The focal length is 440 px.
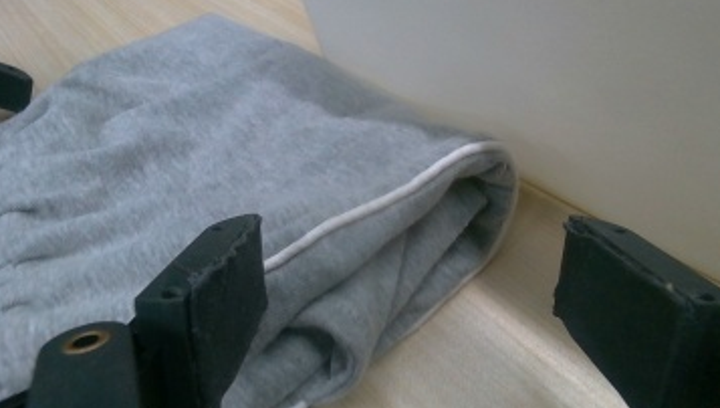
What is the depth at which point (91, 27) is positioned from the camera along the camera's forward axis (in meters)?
0.291

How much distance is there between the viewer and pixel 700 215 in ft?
0.355

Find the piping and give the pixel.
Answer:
(384, 200)

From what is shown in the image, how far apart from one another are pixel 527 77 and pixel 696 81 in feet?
0.130

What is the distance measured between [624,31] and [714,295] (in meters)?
0.054

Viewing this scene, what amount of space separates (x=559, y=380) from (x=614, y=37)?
0.090m

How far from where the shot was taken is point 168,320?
62 millimetres

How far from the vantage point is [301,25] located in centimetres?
24.6

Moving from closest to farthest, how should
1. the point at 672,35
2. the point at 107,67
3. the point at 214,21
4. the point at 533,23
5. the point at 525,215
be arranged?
1. the point at 672,35
2. the point at 533,23
3. the point at 525,215
4. the point at 107,67
5. the point at 214,21

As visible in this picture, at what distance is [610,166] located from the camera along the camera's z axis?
11.9 cm

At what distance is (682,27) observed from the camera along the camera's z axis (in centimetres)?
7.8

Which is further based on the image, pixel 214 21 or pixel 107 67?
pixel 214 21

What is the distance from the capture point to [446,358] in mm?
130

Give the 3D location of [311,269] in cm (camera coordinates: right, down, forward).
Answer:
(-1.1, 1.4, 9.6)

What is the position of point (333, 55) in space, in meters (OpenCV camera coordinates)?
(-0.011, -0.063, 0.187)

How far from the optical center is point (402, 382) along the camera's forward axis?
0.423 ft

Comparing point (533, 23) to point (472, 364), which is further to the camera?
point (472, 364)

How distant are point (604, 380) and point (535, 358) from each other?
1.8cm
